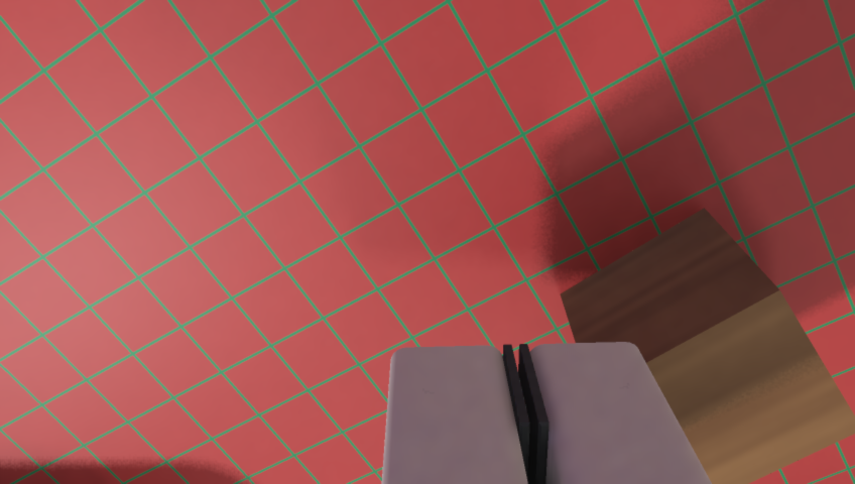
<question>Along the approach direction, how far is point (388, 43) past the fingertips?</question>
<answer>Depth-wise, along the approach, point (388, 43) lies in front of the fingers by 2.9 cm.</answer>
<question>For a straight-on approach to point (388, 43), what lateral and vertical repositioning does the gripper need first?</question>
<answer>Before approaching point (388, 43), the arm must first move 1.6 cm to the left and 4.2 cm up.</answer>
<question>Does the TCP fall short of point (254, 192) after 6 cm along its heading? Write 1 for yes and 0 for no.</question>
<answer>0</answer>
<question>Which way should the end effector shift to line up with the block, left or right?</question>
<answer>Relative to the gripper, the block is on the right.</answer>
